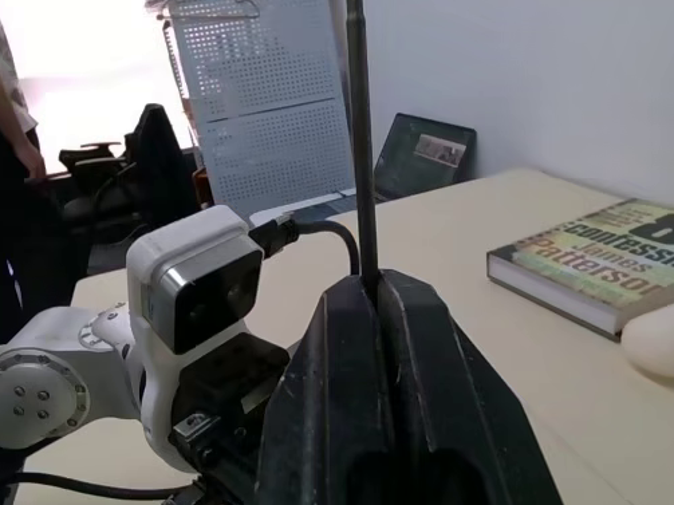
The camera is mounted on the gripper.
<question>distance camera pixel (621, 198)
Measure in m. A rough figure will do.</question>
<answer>0.82 meters.</answer>
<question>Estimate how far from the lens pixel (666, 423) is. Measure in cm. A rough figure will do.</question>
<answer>40 centimeters.</answer>
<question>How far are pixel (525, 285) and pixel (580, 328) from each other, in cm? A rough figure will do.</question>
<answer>8 centimeters.</answer>
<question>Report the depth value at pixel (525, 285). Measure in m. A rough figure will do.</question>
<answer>0.59 meters.</answer>
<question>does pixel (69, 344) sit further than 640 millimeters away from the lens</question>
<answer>No.</answer>
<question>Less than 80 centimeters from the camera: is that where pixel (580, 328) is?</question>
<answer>Yes.</answer>
